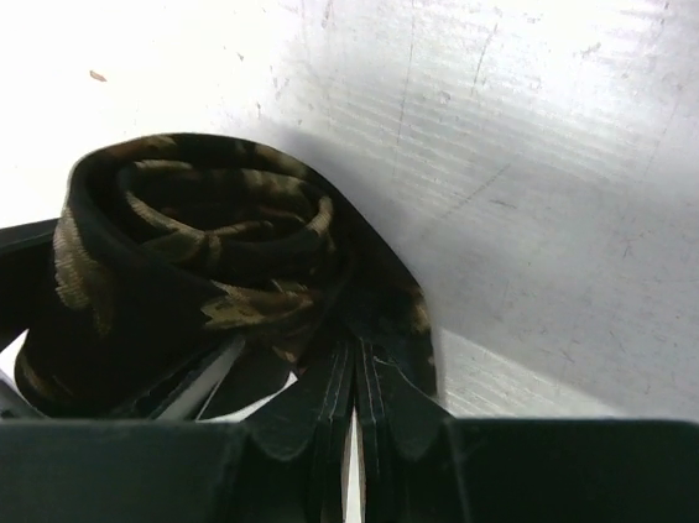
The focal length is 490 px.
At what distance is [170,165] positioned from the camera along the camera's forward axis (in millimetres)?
131

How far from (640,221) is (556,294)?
0.097 ft

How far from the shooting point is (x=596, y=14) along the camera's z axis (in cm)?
10.5

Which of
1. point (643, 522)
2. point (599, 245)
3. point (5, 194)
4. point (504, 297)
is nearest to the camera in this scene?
point (643, 522)

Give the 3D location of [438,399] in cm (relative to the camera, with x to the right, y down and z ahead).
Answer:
(3.2, 5.0, 17.4)

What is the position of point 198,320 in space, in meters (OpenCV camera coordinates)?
(-0.036, 0.014, 0.116)

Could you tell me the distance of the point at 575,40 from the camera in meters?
0.11

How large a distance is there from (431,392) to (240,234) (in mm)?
86

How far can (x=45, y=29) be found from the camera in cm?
22.4

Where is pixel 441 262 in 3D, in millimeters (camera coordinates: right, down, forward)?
(29, 0, 152)

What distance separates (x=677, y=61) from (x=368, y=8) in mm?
77

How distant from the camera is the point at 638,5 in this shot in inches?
3.94

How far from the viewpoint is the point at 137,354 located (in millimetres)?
119

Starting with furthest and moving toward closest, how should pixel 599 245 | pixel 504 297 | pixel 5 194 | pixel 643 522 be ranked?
pixel 5 194, pixel 504 297, pixel 599 245, pixel 643 522

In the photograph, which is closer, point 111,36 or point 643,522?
point 643,522

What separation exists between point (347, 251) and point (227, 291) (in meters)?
0.05

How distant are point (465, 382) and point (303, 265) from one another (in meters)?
0.07

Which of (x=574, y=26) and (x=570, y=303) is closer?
(x=574, y=26)

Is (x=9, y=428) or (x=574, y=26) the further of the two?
(x=574, y=26)

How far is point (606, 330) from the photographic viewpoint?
130 millimetres

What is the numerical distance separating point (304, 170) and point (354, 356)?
0.07 metres

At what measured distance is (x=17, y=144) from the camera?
28.5 centimetres

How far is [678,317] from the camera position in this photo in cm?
11.9
